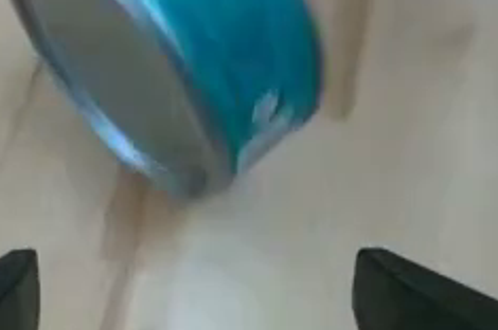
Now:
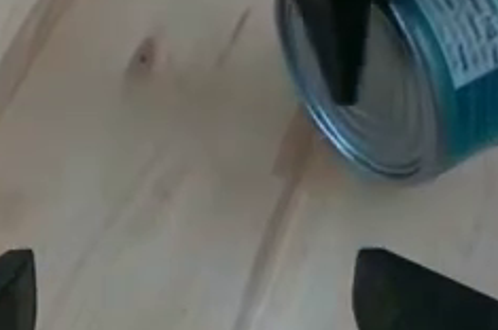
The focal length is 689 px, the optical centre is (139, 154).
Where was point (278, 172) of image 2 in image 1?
[107, 257]
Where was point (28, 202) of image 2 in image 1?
out of view
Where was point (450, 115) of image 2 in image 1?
moved
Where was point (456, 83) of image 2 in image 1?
moved
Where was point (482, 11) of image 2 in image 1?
moved
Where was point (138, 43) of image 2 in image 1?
out of view
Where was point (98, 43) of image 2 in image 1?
out of view
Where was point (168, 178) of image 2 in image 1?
out of view
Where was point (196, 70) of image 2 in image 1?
out of view
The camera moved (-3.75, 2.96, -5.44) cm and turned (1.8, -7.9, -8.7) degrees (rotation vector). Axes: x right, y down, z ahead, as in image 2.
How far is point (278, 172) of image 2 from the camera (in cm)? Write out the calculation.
In image 1: (107, 257)
Lens distortion: small
Corrected for the turn = (107, 257) rotated by (-1.8, 7.9, 8.7) degrees = (185, 281)
Parallax in y = 281 - 172 = 109 px
Pixels from centre = 281 - 154 = 127 px
Depth = (focal length × move down - pixels from centre × move ahead) / parallax = (689 × 2.96 - 127 × (-5.44)) / 109 = (2039.44 - (-690.88)) / 109 = 2730.32 / 109 = 25.0 cm
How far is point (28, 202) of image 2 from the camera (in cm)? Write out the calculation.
In image 1: out of view, so can't triangulate
Depth by eye ≈ 24.2 cm
